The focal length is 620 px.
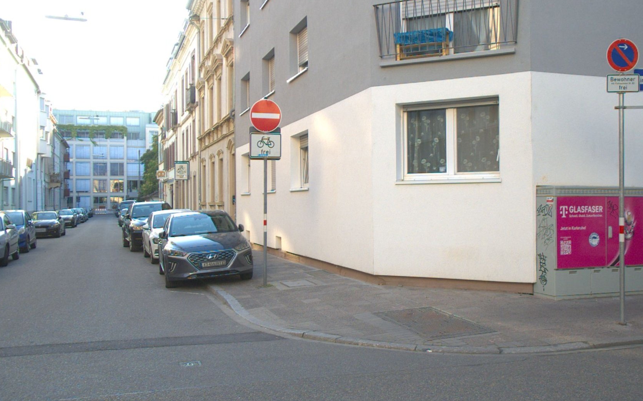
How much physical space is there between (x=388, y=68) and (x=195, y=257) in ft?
16.6

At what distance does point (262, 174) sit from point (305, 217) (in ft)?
15.3

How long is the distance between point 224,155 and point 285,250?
10.7m

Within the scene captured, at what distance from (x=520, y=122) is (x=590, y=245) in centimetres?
211

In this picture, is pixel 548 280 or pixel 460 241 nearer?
pixel 548 280

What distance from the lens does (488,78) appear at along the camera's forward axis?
10102 millimetres

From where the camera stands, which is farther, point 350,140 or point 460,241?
point 350,140

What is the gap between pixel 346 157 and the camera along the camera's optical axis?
12.4 m

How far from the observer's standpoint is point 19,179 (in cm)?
5195

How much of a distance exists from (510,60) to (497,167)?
1682 mm

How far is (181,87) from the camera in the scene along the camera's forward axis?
43299 millimetres

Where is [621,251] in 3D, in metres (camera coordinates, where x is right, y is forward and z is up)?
(4.76, 9.81, -0.77)

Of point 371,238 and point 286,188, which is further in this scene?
point 286,188

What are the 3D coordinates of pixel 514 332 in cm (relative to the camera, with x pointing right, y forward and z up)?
(235, 758, -153)

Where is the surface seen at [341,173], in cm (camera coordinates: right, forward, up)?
(41, 1263, 53)

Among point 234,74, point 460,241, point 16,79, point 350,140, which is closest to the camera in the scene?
point 460,241

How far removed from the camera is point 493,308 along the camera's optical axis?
9027mm

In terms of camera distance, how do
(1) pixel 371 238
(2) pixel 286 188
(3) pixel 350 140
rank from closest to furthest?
(1) pixel 371 238 → (3) pixel 350 140 → (2) pixel 286 188

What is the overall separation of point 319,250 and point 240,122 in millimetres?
9795

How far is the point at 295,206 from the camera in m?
16.0

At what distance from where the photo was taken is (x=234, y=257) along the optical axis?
488 inches

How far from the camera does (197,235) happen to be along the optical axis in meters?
12.9

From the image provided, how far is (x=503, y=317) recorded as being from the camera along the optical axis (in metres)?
8.33
